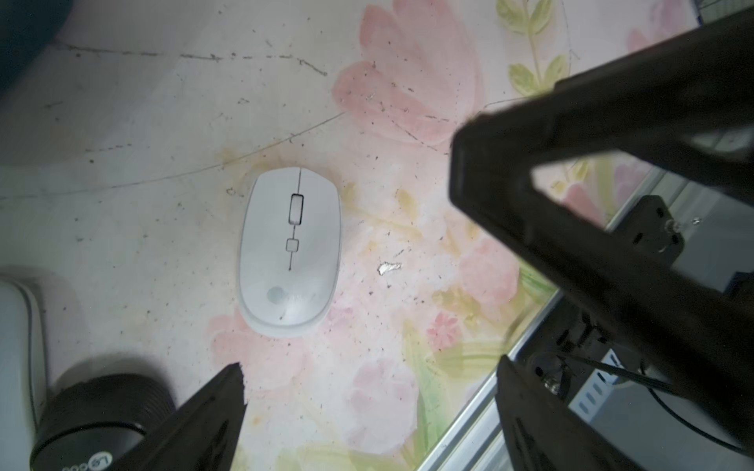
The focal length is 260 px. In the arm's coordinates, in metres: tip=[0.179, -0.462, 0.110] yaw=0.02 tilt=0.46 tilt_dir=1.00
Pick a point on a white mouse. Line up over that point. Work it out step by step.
White mouse: pixel (290, 249)
Where the gripper would land: (336, 293)
Gap right in the picture ≈ -0.028 m
Gap up in the picture ≈ 0.035 m
Picture right, in the arm's axes = (cos(yaw), sin(yaw)) = (cos(0.02), sin(0.02)) = (1.000, 0.020)
Picture up, in the arm's axes = (-sin(yaw), cos(yaw)) = (-0.020, 1.000)
Move = gap right * picture right + gap up * picture up = -0.028 * (1.000, 0.020) + 0.035 * (-0.020, 1.000) = (-0.029, 0.034) m
New position = tip + move = (0.179, -0.462) + (-0.029, 0.034) = (0.150, -0.428) m
Length of the move = sqrt((-0.029)^2 + 0.034^2) = 0.045 m
Lined up before the move (within 0.02 m)? 0.045 >= 0.02, so no
